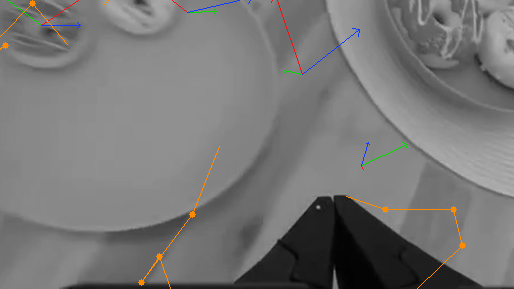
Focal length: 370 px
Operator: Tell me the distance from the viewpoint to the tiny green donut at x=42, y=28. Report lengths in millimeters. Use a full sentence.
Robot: The distance between the lens and the tiny green donut at x=42, y=28 is 249 mm.
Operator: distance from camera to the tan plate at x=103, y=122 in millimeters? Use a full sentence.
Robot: The tan plate at x=103, y=122 appears at a camera distance of 248 mm.
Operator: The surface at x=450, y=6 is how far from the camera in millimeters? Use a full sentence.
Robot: The camera is separated from the surface at x=450, y=6 by 294 mm.
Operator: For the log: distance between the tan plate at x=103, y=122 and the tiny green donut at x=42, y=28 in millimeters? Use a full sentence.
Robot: Measured point to point, the tan plate at x=103, y=122 and the tiny green donut at x=42, y=28 are 69 mm apart.
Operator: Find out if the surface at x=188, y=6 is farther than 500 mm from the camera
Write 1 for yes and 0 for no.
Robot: 0
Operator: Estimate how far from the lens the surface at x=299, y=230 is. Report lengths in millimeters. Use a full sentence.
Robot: The distance between the camera and the surface at x=299, y=230 comes out to 80 mm.
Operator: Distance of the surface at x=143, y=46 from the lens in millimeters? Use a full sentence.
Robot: The range from the camera to the surface at x=143, y=46 is 271 mm.
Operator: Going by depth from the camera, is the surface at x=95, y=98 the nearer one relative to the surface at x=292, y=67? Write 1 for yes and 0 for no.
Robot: 1
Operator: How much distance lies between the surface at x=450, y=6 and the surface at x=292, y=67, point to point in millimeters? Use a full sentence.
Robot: A string stretched from the surface at x=450, y=6 to the surface at x=292, y=67 would measure 143 mm.
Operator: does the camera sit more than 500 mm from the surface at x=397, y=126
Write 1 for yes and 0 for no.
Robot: 0
